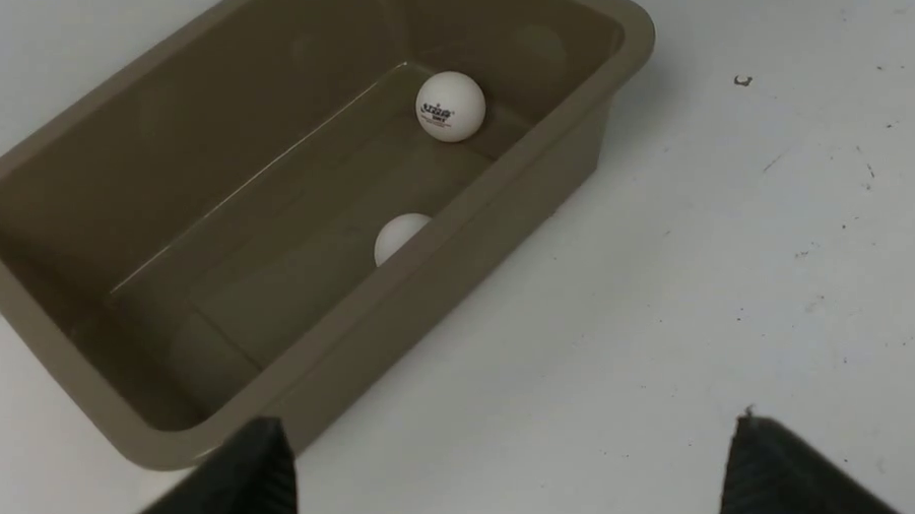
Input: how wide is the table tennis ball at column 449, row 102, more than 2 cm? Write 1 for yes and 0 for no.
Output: 1
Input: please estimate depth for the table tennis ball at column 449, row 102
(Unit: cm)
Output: 51.0 cm
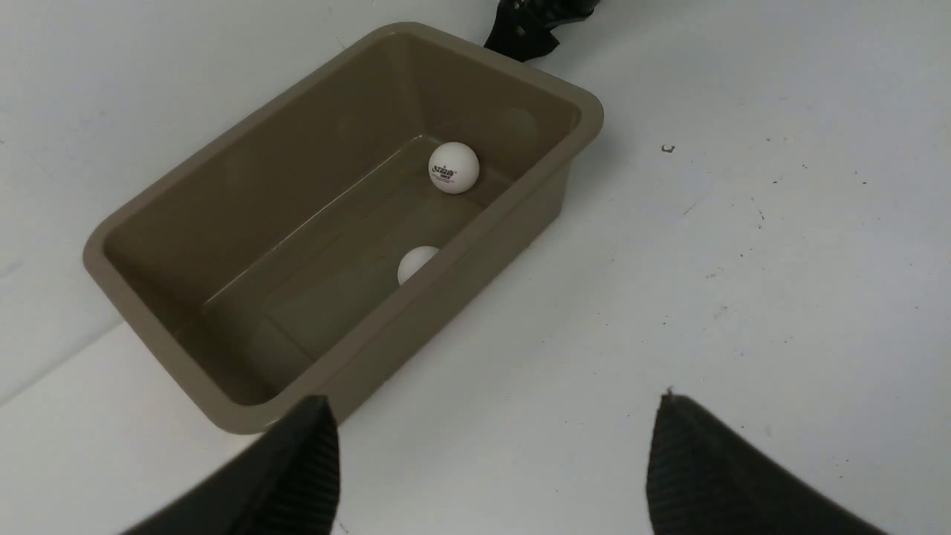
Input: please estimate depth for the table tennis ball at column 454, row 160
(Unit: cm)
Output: 51.0 cm
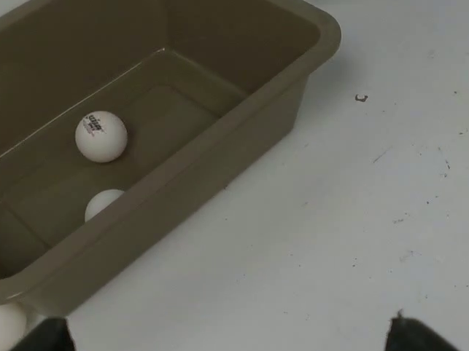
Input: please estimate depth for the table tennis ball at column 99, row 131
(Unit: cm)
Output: 51.3 cm
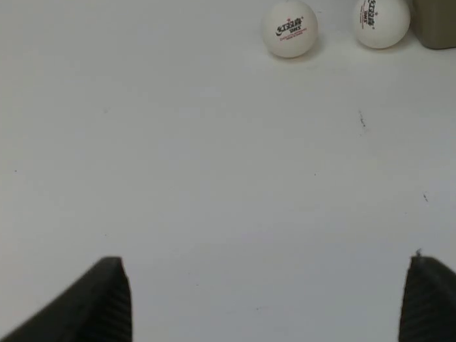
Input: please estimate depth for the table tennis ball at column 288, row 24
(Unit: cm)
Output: 41.2 cm
